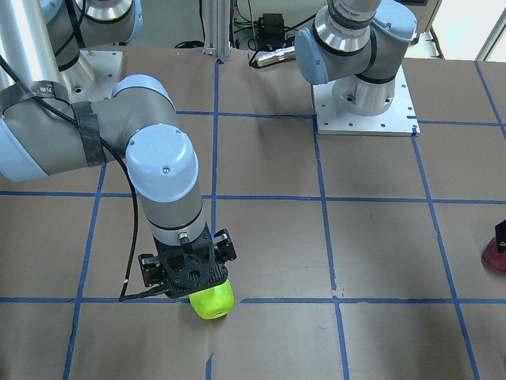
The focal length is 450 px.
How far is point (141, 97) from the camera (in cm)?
55.3
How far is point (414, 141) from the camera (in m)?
1.08
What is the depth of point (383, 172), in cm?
103.1
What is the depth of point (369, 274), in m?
0.90
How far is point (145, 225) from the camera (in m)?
0.93
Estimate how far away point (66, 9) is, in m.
0.91
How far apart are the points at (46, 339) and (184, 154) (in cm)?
51.3
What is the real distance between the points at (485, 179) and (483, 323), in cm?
35.8
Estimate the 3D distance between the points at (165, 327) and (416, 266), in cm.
51.4
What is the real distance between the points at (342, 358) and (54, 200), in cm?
66.7
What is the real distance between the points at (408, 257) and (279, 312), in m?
0.29
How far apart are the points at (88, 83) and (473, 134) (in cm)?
94.2
